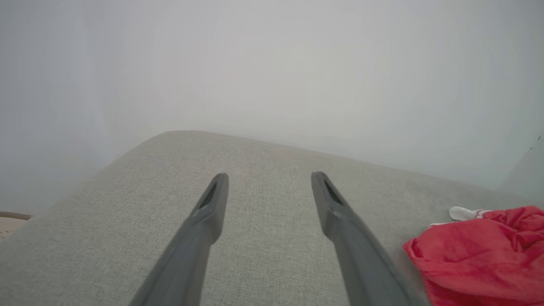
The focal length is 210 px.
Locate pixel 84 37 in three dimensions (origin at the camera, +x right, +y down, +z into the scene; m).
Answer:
(-0.532, -0.312, 0.568)

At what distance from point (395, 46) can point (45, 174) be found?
3.350 ft

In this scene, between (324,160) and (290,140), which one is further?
(290,140)

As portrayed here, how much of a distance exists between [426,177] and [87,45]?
3.028 ft

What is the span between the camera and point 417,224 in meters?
0.282

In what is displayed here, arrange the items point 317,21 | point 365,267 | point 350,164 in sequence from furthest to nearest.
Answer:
point 317,21
point 350,164
point 365,267

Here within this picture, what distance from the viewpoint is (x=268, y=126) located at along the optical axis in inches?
24.20

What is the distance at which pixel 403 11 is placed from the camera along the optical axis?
47.0cm

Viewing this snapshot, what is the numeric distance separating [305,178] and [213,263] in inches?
7.60

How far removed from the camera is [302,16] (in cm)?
48.8

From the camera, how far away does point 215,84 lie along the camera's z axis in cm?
57.6

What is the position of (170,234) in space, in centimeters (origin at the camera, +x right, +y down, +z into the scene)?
(-11.7, 10.1, 23.9)

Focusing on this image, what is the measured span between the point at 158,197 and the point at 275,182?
0.171 metres

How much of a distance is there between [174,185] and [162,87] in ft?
1.307

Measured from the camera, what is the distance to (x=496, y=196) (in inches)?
14.69

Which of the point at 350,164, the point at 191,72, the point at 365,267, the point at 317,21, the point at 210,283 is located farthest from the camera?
the point at 191,72

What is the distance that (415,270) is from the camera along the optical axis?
22.8cm

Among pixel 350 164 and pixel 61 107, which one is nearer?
pixel 350 164

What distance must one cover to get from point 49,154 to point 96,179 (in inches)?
17.77

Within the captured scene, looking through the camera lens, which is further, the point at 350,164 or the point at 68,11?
the point at 68,11

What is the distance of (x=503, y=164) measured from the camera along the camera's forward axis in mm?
621

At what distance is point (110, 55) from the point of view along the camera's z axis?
0.571m

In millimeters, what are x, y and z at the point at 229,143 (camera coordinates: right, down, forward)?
(-88, -8, 444)
